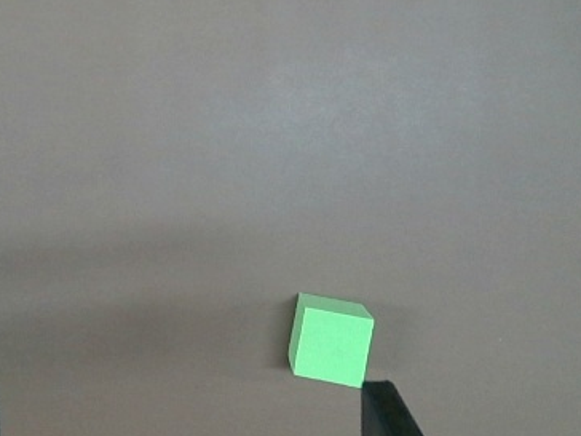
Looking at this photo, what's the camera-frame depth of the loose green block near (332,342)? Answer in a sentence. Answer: The camera sees the loose green block near (332,342) at a depth of 21.5 inches.
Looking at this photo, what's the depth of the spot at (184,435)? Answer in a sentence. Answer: The camera sees the spot at (184,435) at a depth of 23.6 inches.
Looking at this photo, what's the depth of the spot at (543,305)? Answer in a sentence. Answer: The camera sees the spot at (543,305) at a depth of 24.2 inches.
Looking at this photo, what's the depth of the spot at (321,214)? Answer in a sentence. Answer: The camera sees the spot at (321,214) at a depth of 23.3 inches.
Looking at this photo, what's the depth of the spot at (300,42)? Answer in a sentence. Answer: The camera sees the spot at (300,42) at a depth of 22.6 inches.
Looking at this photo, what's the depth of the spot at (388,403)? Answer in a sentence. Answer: The camera sees the spot at (388,403) at a depth of 5.6 inches.
